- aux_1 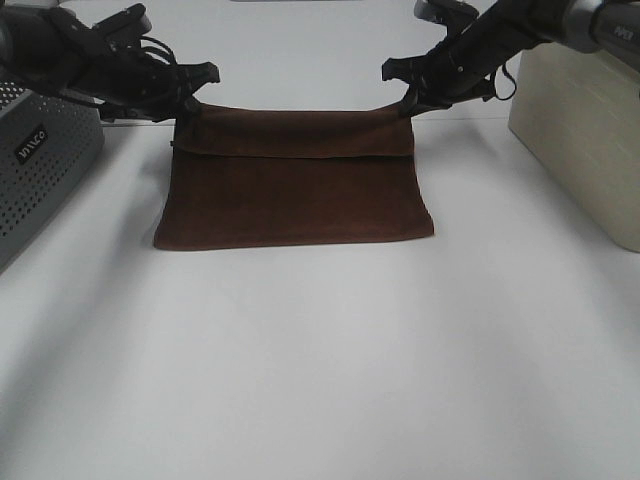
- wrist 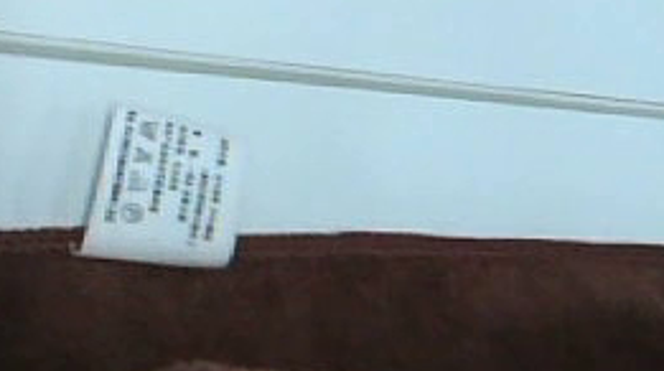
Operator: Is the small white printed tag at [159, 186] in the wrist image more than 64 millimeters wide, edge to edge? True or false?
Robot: false
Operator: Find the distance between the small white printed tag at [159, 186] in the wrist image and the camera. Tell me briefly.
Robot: Roughly 232 millimeters from the viewpoint.
